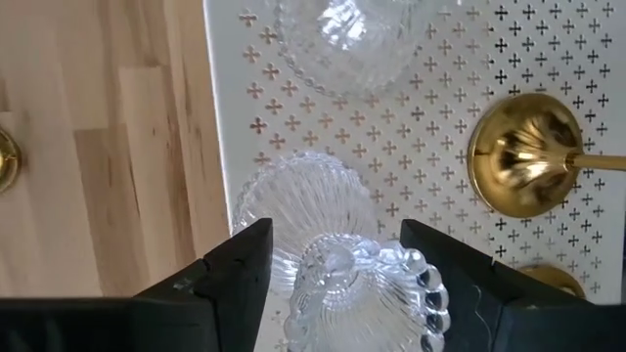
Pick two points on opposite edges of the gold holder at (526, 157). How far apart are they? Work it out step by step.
Physical span ≈ 6.5 cm
Edges: (473, 183), (579, 127)
Span in the image = sqrt((579 - 473)^2 + (183 - 127)^2) = 120 px
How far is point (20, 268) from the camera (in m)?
0.282
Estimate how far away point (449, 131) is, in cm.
16.6
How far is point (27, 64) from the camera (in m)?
0.264
